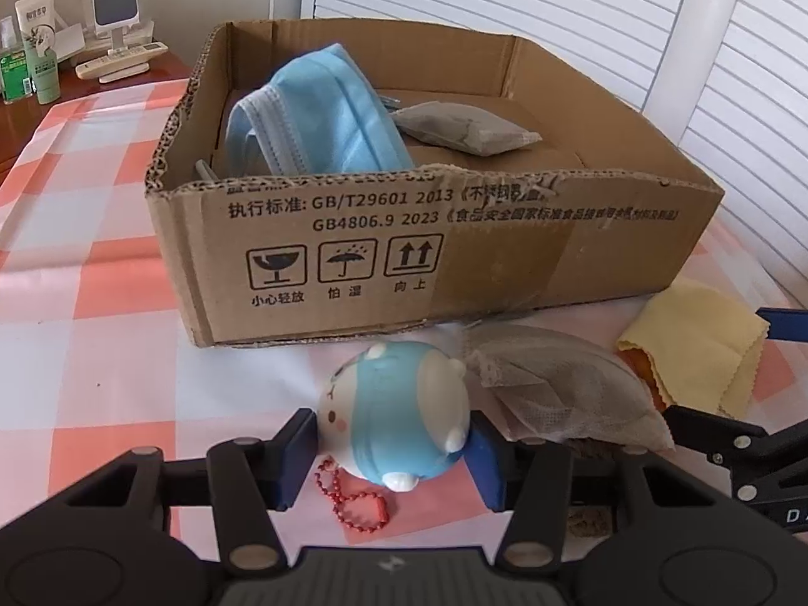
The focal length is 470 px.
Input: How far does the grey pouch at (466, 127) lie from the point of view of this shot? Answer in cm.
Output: About 26.8 centimeters
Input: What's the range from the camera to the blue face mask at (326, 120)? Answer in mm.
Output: About 168 millimeters
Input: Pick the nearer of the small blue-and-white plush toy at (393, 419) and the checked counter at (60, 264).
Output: The small blue-and-white plush toy
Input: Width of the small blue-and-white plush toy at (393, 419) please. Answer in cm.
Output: About 4.3 centimeters
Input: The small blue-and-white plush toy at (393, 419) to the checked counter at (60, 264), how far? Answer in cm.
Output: About 19.9 centimeters
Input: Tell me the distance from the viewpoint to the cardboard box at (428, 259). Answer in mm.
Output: About 170 millimeters
